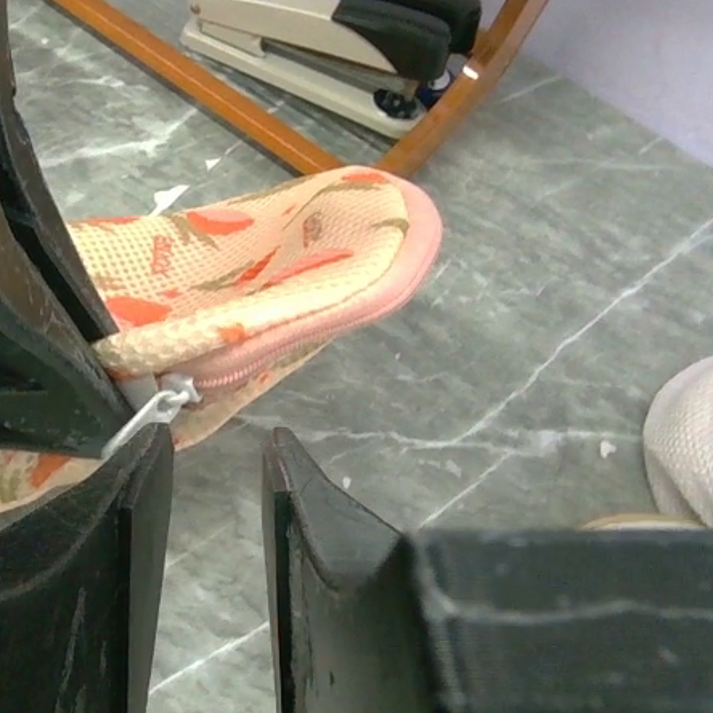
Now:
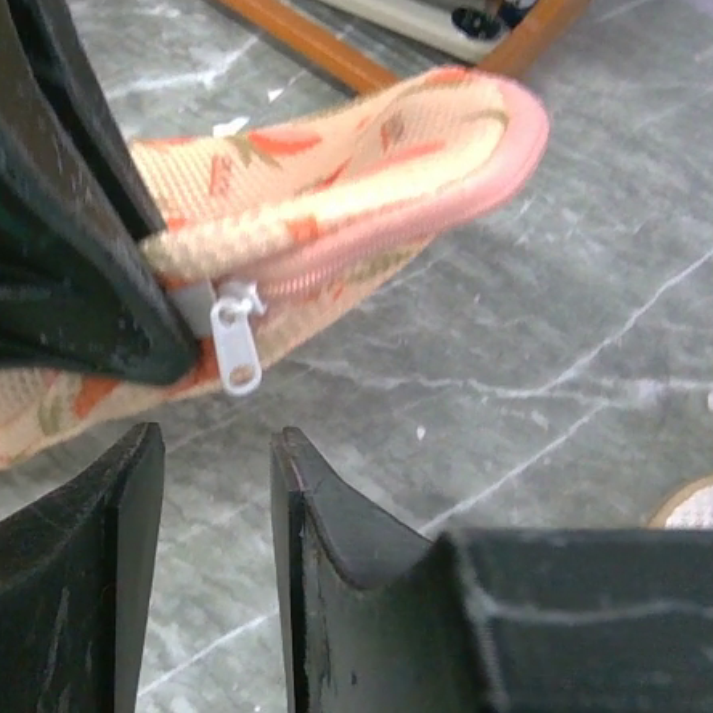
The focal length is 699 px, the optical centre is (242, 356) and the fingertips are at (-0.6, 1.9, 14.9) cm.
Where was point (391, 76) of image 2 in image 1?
[317, 150]
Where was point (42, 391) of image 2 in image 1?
[2, 464]
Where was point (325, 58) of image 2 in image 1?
[258, 132]
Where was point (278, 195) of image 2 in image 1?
[214, 281]
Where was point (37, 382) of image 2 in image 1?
out of view
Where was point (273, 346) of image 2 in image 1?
[207, 424]
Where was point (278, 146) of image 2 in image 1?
[214, 226]
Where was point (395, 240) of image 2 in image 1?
[309, 340]
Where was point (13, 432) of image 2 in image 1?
out of view
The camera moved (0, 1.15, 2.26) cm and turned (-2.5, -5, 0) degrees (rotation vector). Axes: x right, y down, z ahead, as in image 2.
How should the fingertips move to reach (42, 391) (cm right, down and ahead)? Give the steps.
Match in image 1: (2, 464)
Lens distortion: small
Without the rotation = (2, 464) rotated by (2.5, 5, 0) degrees = (70, 431)
Disparity in y = 431 - 391 = 40 px
Pixels from centre = 431 - 356 = 75 px
Depth = (focal length · move down - pixels from centre · move ahead) / disparity = (699 · 1.15 - 75 · 2.26) / 40 = (803.85 - 169.5) / 40 = 634.35 / 40 = 15.9 cm
Right of the camera = (x - centre x) · depth / focal length = (42 - 242) · 15.9 / 699 = -4.5 cm
Down from the camera = (y - centre y) · depth / focal length = (391 - 356) · 15.9 / 699 = 0.8 cm
Offset = (right, down, depth) - fingertips = (-4.5, 0.8, 15.9) - (-0.6, 1.9, 14.9) = (-3.9, -1.1, 1.0) cm
Between the fingers? maybe
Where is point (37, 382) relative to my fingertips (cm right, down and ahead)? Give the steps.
Match in image 1: out of view, so can't triangulate
Depth ≈ 15.9 cm
Right of the camera = (x - centre x) · depth / focal length = (37 - 242) · 15.9 / 699 = -4.7 cm
Down from the camera = (y - centre y) · depth / focal length = (382 - 356) · 15.9 / 699 = 0.6 cm
Offset = (right, down, depth) - fingertips = (-4.7, 0.6, 15.9) - (-0.6, 1.9, 14.9) = (-4.1, -1.3, 1.0) cm
Between the fingers? no
